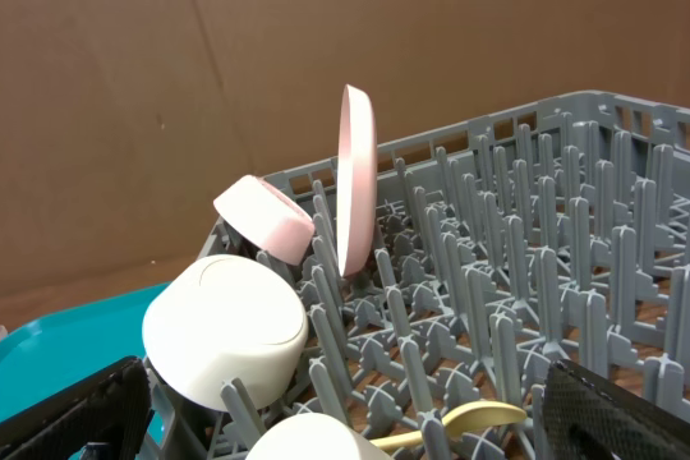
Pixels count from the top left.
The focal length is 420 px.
Q: how far are the fingertips from the pale pink plate at pixel (x=358, y=138), in centimetres? Distance is 26.1 cm.
Determine whether the grey rack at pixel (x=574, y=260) is within 50 cm of the end-effector fingertips. yes
